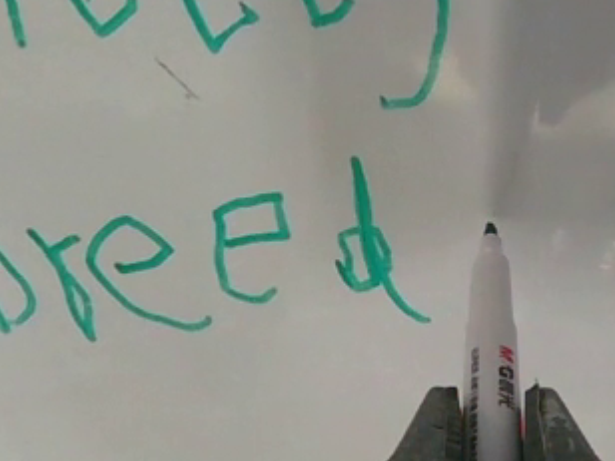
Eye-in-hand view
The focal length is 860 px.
Roughly how much farther back than point (376, 92) is point (380, 314) in cm? Number only.

3.2

Calculate the distance from point (254, 138) to point (376, 92). (Unit: cm) Number only.

3.0

Which is the closer of the two, point (458, 18) or point (254, 138)?

point (458, 18)

